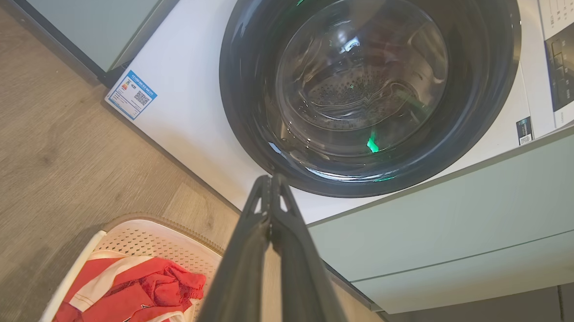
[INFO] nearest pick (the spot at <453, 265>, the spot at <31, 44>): spot at <31, 44>
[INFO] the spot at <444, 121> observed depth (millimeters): 442
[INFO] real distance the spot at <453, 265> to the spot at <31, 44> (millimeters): 1361
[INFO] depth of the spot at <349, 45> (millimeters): 403
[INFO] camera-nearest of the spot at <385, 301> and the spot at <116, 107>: spot at <116, 107>
